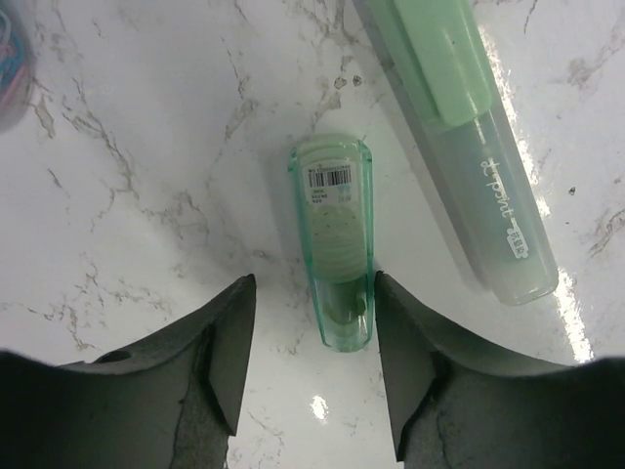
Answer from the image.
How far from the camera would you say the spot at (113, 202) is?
It's roughly 14.0 centimeters from the lens.
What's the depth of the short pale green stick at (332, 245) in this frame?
12.9 centimeters or so.
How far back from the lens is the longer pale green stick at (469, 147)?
It's roughly 11.4 centimeters from the lens.
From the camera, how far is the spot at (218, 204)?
13.9 centimeters.
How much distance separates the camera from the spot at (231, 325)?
I'd estimate 11.6 centimeters.
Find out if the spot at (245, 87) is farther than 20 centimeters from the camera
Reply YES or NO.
NO
